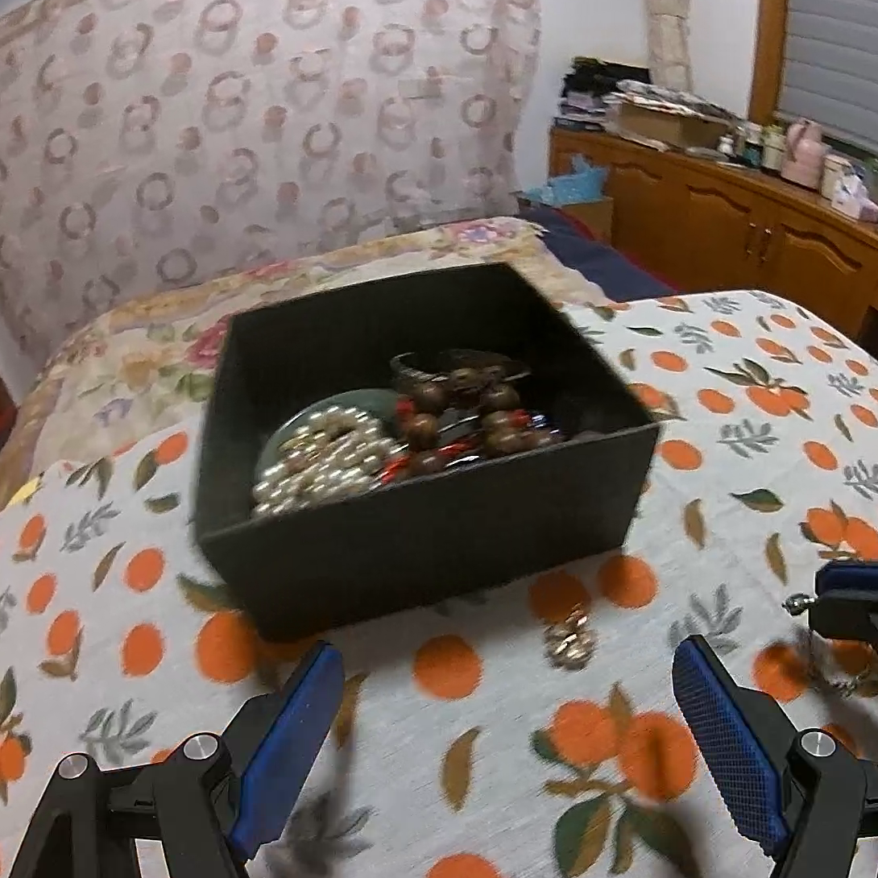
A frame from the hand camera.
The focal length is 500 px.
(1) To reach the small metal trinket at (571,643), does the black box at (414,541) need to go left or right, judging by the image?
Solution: Right
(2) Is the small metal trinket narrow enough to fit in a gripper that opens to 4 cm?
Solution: Yes
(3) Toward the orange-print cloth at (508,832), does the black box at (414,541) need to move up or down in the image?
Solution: Down
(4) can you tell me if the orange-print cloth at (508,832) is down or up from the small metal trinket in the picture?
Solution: Down
